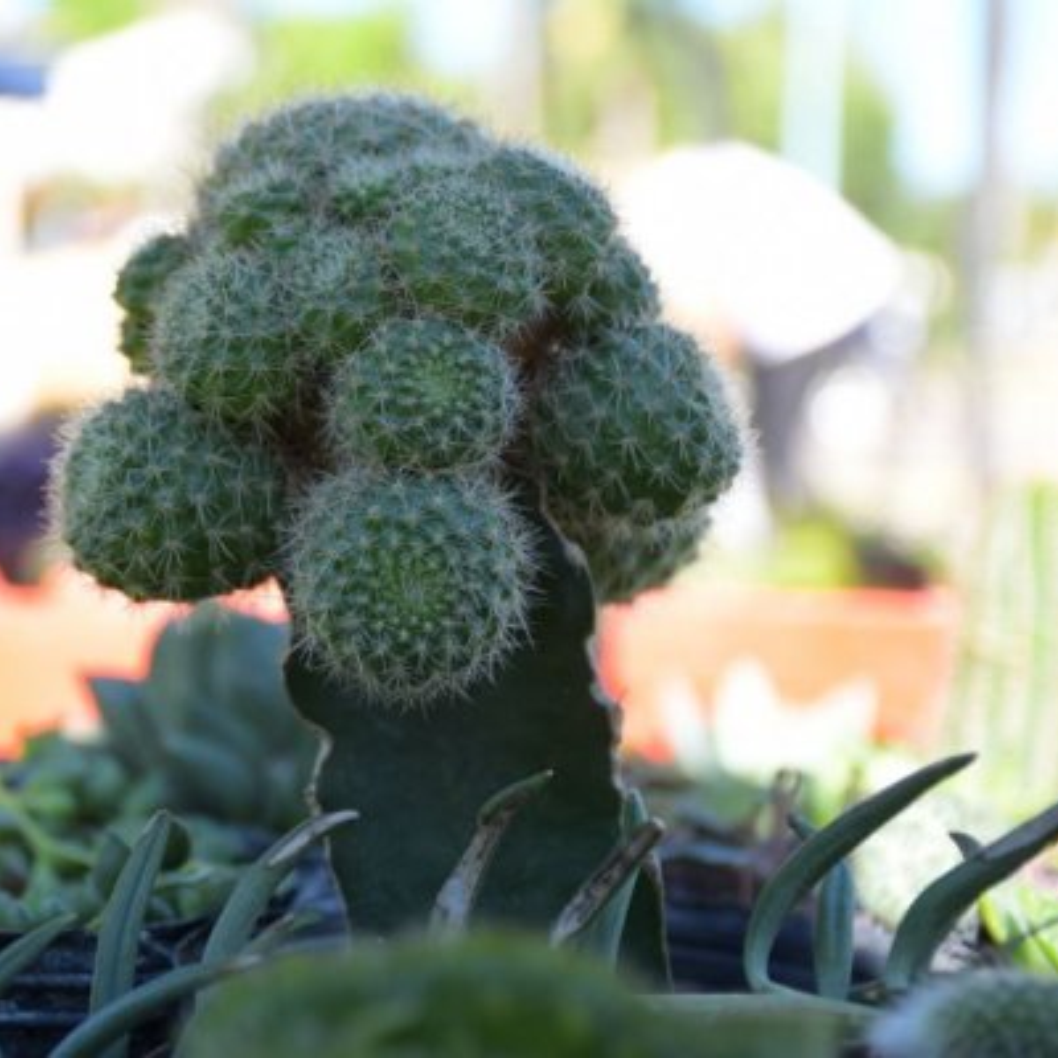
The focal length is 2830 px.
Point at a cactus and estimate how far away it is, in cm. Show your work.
Position in the image: (413, 469)
Endpoints: (334, 104), (509, 913)
Size in the image = sqrt((509 - 334)**2 + (913 - 104)**2) = 828 px
Physical size ~ 17.2 cm
Depth = focal length * physical size / size in the image = 2830 * 17.2 / 828 = 58.8 cm
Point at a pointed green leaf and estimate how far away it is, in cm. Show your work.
Position in the image: (826, 860)
Endpoints: (744, 966), (958, 755)
Size in the image = sqrt((958 - 744)**2 + (966 - 755)**2) = 301 px
Physical size ~ 5.9 cm
Depth = focal length * physical size / size in the image = 2830 * 5.9 / 301 = 55.5 cm
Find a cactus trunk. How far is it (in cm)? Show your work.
Position in the image: (474, 765)
Endpoints: (342, 887), (596, 675)
Size in the image = sqrt((596 - 342)**2 + (887 - 675)**2) = 331 px
Physical size ~ 7.0 cm
Depth = focal length * physical size / size in the image = 2830 * 7.0 / 331 = 59.8 cm
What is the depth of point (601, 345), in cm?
59.2
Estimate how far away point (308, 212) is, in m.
0.60
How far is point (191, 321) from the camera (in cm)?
58.8
